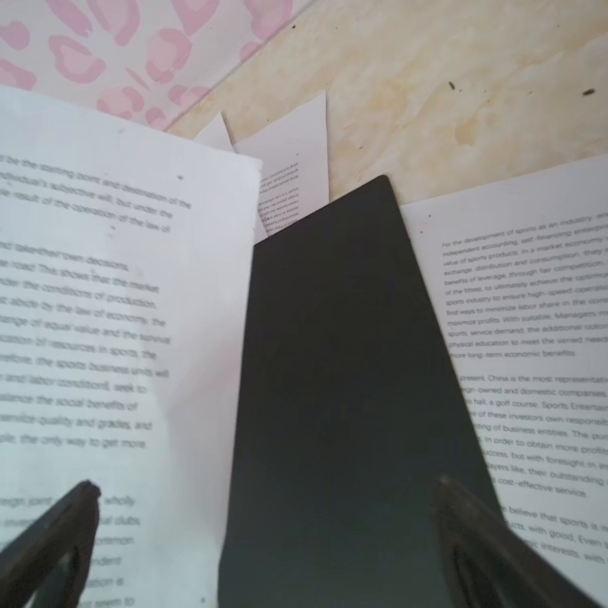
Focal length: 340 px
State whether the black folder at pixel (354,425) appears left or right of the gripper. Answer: Right.
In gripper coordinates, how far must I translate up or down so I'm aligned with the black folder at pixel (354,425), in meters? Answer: 0.087 m down.
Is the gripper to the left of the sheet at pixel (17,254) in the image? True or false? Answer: False.
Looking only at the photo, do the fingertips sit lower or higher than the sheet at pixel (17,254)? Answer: Lower.
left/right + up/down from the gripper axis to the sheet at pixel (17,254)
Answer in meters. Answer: 0.085 m left and 0.049 m up.
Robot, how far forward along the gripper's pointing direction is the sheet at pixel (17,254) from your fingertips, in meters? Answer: 0.054 m.
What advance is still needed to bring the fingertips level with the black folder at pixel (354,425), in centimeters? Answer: 11.3 cm.
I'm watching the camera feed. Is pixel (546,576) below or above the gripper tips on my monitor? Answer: Below.
